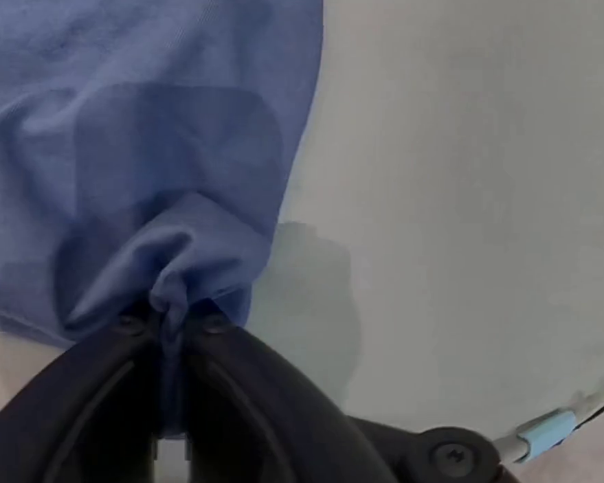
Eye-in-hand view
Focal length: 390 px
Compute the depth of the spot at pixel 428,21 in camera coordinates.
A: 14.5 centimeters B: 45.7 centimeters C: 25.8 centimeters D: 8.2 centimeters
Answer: A: 14.5 centimeters
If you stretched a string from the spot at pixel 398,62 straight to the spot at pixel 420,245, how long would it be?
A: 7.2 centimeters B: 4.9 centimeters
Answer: A: 7.2 centimeters
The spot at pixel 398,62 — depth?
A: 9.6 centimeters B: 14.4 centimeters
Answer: B: 14.4 centimeters
